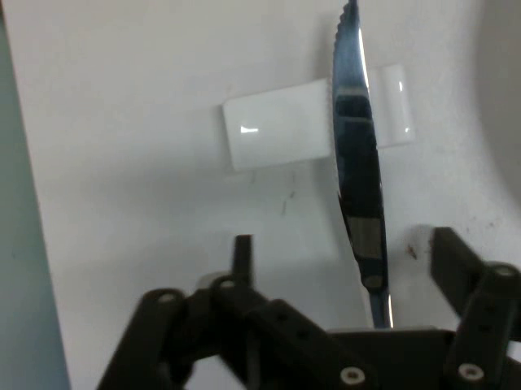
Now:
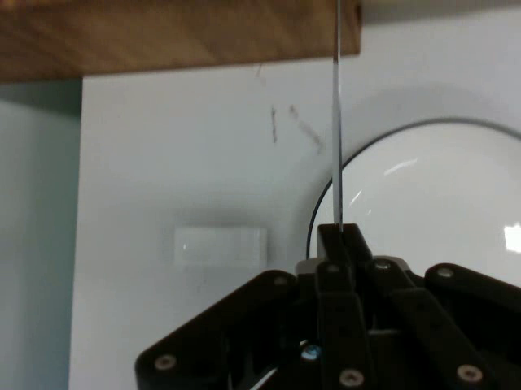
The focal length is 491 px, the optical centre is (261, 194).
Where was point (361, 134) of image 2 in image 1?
out of view
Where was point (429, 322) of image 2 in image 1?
on the gripper
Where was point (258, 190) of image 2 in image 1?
[376, 13]
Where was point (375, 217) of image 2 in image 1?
out of view
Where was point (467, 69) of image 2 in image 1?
out of view
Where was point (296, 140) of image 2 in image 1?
out of view
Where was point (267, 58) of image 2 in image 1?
out of view
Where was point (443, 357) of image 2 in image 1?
on the gripper
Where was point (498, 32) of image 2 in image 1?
out of view
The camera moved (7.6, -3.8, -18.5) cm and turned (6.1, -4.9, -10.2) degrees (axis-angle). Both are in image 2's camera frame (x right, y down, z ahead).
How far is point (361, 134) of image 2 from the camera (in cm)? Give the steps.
Match in image 1: out of view, so can't triangulate
Depth by eye ≈ 36.7 cm
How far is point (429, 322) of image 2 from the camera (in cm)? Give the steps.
Match in image 1: it moves with the camera, so can't triangulate
Depth by eye ≈ 10.9 cm
